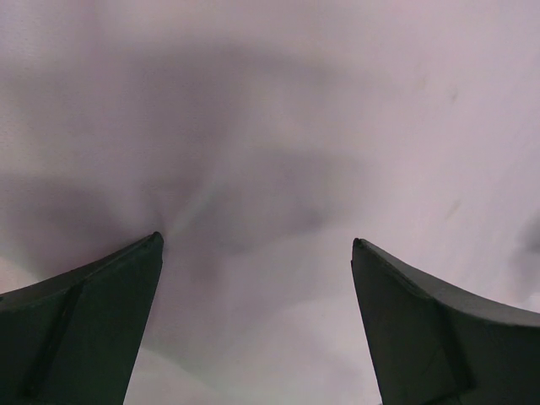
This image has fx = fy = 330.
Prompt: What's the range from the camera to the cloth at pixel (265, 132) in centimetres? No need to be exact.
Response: 16

